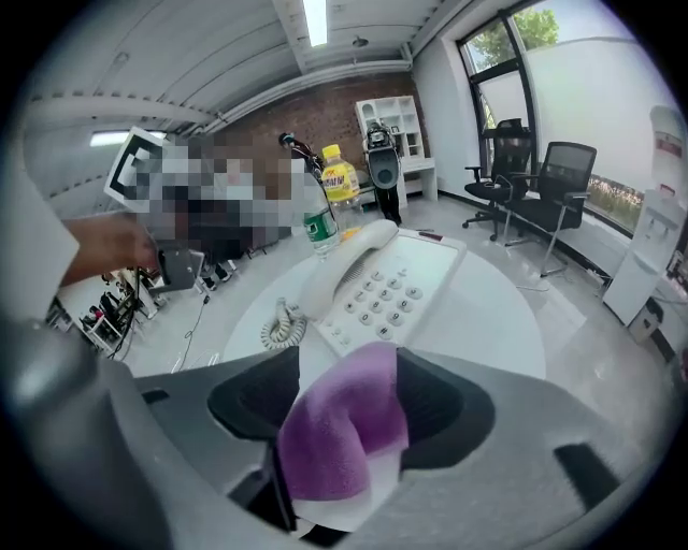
Quick one: depth of pixel [285, 251]?
=> 8.0 ft.
In this picture, how far from the camera is pixel [406, 212]?
=> 7.9 ft.
Say which is more distant from the camera: pixel [464, 210] or pixel [345, 140].
=> Pixel [345, 140].
